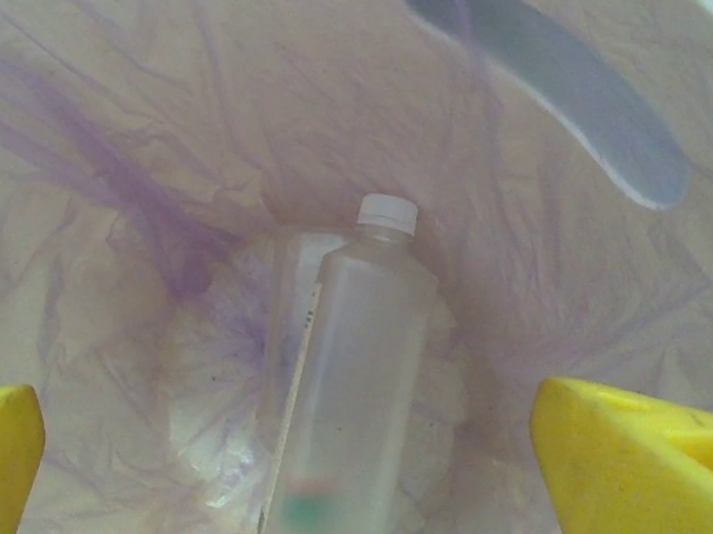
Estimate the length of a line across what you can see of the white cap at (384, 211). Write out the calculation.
Actual size ≈ 2.8 cm
Edge pixels: (360, 206), (415, 218)
Apparent size = √((415 - 360)² + (218 - 206)²) = 56 px
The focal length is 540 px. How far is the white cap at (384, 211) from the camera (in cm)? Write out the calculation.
Depth = focal length × actual size / apparent size = 540 × 2.8 / 56 = 27.0 cm
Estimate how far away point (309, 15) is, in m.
0.18
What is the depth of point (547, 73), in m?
0.14
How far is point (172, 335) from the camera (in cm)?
36.9
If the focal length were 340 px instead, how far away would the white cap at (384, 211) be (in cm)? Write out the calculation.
Depth = focal length × actual size / apparent size = 340 × 2.8 / 56 = 17.0 cm
